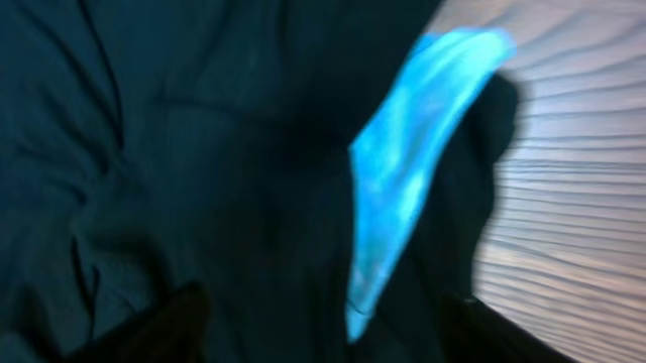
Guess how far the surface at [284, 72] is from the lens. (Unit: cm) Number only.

17.0

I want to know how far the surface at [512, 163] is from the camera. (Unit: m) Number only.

0.171

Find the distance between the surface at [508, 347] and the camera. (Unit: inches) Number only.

2.5

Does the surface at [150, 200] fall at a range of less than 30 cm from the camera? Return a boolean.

true

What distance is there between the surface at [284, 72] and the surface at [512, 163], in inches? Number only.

5.1

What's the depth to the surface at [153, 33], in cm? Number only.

17.6

